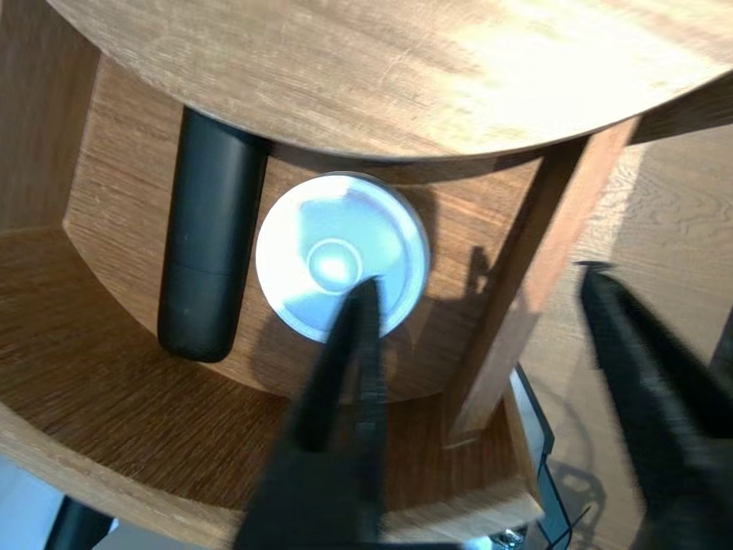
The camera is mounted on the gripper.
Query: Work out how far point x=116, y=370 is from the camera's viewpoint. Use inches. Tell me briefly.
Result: It's 10.8 inches away.
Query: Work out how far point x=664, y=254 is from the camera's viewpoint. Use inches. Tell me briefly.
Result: It's 25.9 inches away.
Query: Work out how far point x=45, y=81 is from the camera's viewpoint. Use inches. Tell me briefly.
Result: It's 10.1 inches away.
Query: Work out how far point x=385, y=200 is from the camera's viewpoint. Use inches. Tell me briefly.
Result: It's 9.5 inches away.
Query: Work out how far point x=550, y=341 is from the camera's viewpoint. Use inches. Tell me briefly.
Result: It's 32.4 inches away.
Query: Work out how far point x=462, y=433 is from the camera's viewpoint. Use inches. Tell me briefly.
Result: It's 8.9 inches away.
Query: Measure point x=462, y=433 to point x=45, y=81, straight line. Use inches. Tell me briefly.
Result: That's roughly 10.6 inches.
